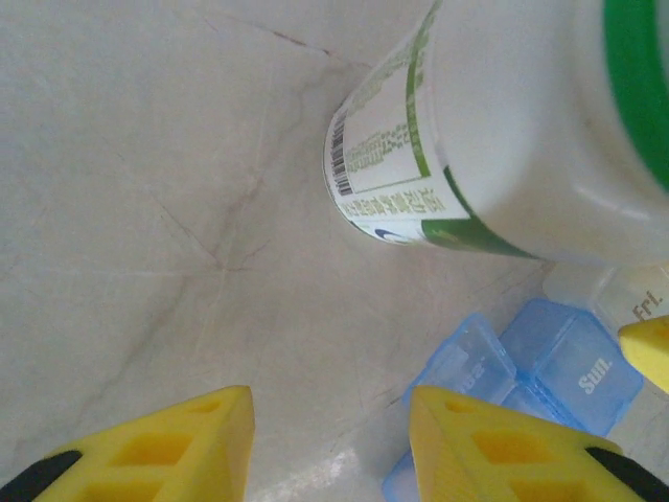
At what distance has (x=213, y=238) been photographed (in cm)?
11.7

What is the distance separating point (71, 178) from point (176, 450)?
7.8 centimetres

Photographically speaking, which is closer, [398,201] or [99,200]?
[398,201]

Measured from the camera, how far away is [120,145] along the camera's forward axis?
0.360 feet

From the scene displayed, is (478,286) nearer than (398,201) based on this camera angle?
No

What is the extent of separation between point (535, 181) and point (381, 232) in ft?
0.20

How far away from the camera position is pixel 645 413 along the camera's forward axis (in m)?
0.16

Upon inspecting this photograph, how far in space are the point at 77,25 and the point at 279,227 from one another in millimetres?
74

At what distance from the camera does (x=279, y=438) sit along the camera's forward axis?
126mm

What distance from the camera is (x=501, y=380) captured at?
0.13 meters

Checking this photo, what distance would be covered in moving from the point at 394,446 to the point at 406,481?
0.01m

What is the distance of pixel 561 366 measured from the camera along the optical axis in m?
0.12

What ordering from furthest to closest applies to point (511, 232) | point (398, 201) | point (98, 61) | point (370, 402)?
point (370, 402) > point (98, 61) > point (398, 201) > point (511, 232)

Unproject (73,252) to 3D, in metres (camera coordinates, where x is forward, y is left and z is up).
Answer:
(0.109, 0.068, 0.000)

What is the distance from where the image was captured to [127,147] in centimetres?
11.0

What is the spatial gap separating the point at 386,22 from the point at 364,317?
3.60 inches

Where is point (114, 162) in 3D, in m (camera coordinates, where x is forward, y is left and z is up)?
(0.110, 0.058, 0.024)

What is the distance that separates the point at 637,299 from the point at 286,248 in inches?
4.49

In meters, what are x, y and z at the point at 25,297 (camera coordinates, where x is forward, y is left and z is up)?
(0.107, 0.079, -0.012)

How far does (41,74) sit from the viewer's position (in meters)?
0.10

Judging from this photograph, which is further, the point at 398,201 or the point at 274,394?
the point at 274,394

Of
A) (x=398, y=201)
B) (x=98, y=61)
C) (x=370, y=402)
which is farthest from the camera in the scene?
(x=370, y=402)

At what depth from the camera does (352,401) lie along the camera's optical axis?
131 millimetres
